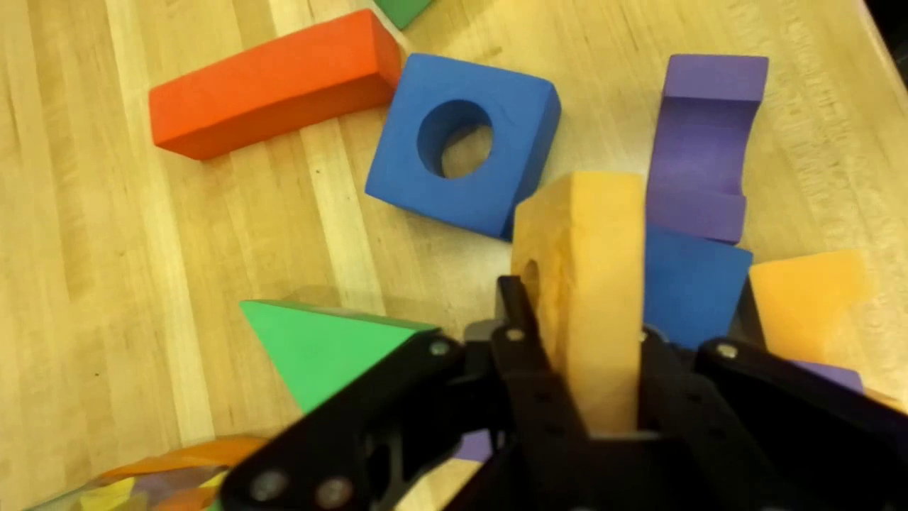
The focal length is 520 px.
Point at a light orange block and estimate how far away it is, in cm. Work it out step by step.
Position in the image: (806, 306)
Opposite edges: (804, 256), (821, 363)
Span in the image = √((821 − 804)² + (363 − 256)²) = 108 px
Physical span ≈ 4.0 cm
Distance = focal length × physical span ÷ span in the image = 520 × 4.0 ÷ 108 = 19.3 cm
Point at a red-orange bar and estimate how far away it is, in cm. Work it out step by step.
Position in the image: (277, 86)
Opposite edges: (150, 124), (402, 49)
Span in the image = √((402 − 150)² + (124 − 49)²) = 263 px
Physical span ≈ 15.7 cm
Distance = focal length × physical span ÷ span in the image = 520 × 15.7 ÷ 263 = 31.0 cm
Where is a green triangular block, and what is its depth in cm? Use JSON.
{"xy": [333, 351], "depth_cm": 26.5}
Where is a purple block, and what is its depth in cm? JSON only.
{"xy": [703, 153], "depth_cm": 22.5}
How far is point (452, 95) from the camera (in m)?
0.251
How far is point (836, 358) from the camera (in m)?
0.215
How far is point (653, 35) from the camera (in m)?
0.257
